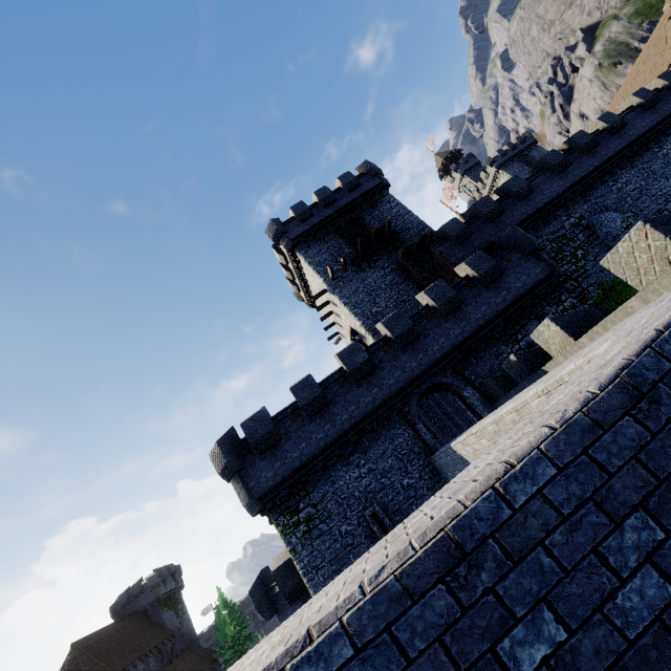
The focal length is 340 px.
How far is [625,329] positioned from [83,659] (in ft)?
193

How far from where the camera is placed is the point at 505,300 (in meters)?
18.3

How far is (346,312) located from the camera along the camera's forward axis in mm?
25906

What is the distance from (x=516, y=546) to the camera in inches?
54.7

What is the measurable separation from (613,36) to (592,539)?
10733 centimetres

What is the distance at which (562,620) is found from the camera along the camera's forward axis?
1.28 meters

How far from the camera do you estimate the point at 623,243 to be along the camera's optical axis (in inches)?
268

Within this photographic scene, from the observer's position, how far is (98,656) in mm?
38812

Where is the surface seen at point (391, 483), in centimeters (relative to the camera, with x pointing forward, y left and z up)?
(1576, -263, -697)

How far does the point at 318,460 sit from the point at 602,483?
1583 centimetres

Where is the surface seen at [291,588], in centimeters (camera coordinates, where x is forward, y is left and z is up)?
(1734, 225, -1309)

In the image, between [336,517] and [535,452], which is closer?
[535,452]

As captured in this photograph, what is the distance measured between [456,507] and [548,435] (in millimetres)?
547

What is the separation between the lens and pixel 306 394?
670 inches

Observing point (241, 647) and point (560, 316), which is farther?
point (241, 647)

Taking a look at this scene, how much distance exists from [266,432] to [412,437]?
23.5 ft

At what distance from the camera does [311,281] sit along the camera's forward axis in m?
30.0

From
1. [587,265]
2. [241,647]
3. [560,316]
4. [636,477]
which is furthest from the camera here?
[241,647]

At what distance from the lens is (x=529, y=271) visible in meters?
18.9

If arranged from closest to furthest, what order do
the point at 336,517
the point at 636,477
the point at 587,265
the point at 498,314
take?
the point at 636,477 → the point at 336,517 → the point at 498,314 → the point at 587,265

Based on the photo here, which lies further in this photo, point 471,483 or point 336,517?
point 336,517

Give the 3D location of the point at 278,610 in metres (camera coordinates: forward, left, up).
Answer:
(18.92, 3.22, -15.52)

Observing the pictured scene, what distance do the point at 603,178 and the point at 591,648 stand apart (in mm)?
32606
